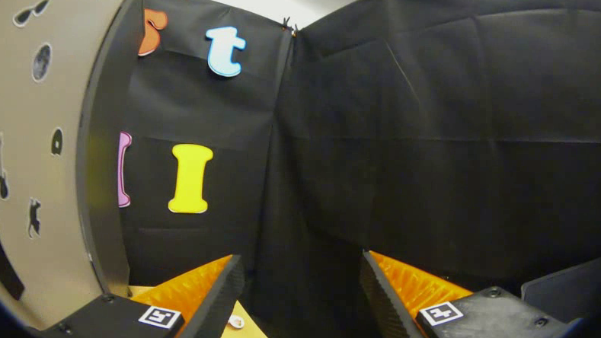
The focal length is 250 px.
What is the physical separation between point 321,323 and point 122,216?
1.069ft

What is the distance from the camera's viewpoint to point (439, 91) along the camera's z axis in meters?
0.20

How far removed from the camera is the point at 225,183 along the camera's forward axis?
34.8 centimetres

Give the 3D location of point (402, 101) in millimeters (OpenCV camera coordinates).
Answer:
(108, -78, 230)

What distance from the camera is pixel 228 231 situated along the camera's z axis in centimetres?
35.8

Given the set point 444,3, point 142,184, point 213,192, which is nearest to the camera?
point 444,3

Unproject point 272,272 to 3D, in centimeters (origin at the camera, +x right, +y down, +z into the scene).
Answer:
(-4.6, 19.6, 36.9)

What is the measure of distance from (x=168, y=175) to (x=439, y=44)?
1.224ft

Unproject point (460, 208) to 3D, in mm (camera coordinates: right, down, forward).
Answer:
(143, 43, 183)

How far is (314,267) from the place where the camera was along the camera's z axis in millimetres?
312

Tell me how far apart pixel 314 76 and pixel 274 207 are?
0.23 metres

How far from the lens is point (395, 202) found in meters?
0.23

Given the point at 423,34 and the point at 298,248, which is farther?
the point at 298,248

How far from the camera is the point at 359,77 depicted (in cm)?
27.2

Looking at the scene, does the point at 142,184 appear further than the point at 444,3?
Yes

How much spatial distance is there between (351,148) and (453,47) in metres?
0.17

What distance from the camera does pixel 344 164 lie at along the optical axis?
11.24 inches

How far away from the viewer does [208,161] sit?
0.33m

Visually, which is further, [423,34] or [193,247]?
[193,247]

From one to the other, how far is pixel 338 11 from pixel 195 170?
0.35 m

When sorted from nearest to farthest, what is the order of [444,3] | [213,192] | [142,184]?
[444,3], [142,184], [213,192]

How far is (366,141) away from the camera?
0.26 meters
